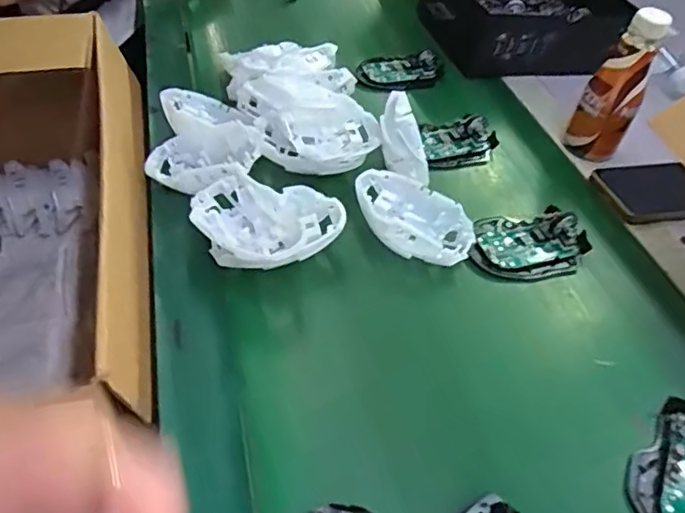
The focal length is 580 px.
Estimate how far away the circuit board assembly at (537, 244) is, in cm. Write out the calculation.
Endpoints: (468, 257), (587, 234)
True size ≈ 10.9 cm
Apparent size = sqrt((587 - 468)^2 + (257 - 234)^2) = 121 px
Depth = focal length * true size / apparent size = 580 * 10.9 / 121 = 52.2 cm
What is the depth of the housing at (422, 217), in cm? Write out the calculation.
Endpoints: (354, 185), (474, 242)
True size ≈ 12.2 cm
Apparent size = sqrt((474 - 354)^2 + (242 - 185)^2) = 133 px
Depth = focal length * true size / apparent size = 580 * 12.2 / 133 = 53.2 cm
